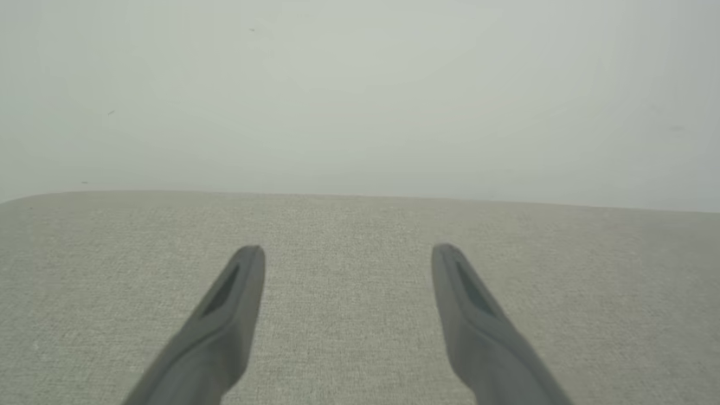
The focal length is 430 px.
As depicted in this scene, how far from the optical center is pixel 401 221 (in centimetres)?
43.4

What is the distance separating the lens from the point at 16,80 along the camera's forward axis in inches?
23.49

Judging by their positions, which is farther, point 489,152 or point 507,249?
point 489,152

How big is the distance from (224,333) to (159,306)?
254 mm

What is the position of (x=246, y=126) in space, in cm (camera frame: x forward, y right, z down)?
(63.3, -16.7, -11.2)

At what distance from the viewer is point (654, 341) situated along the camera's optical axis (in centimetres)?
28.8

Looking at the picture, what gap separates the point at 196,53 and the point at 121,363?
45.9cm

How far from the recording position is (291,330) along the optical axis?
0.28 m

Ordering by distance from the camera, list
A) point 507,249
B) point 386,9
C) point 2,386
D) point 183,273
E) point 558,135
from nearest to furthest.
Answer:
point 2,386
point 183,273
point 507,249
point 386,9
point 558,135

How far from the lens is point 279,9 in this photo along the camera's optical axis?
22.35 inches

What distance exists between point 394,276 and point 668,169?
60.1cm

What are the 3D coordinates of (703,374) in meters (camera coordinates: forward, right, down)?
(0.263, 0.225, 0.112)

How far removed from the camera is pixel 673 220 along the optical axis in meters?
0.47

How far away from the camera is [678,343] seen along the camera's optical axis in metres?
0.29

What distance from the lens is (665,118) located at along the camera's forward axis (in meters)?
0.65

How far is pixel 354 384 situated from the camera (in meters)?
0.24

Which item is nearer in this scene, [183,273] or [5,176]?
[183,273]

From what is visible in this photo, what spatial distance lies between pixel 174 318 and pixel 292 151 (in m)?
0.40

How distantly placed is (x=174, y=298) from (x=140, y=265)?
6.0cm

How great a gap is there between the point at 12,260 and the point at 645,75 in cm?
79.5

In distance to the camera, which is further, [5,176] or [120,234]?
[5,176]

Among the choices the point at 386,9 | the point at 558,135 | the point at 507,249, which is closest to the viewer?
the point at 507,249

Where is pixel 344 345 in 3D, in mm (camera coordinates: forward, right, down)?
(271, -10, 92)
